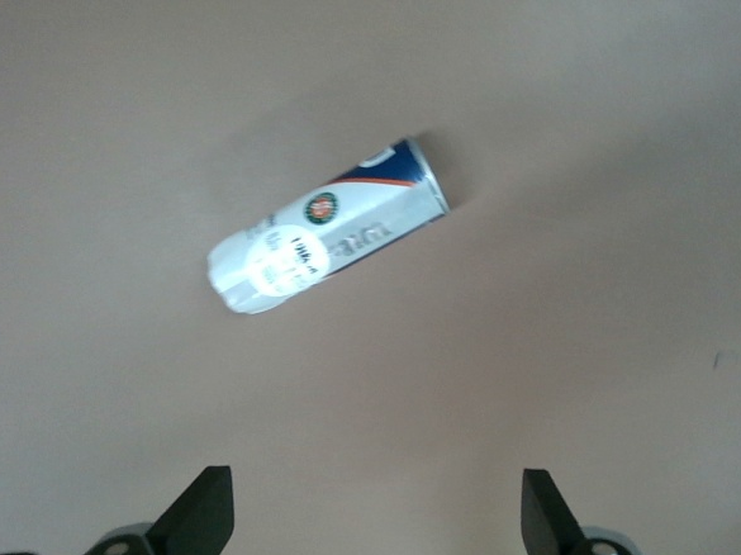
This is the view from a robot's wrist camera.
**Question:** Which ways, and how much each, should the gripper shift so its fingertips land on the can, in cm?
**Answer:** 5.8 left; 9.4 up; 25.4 forward

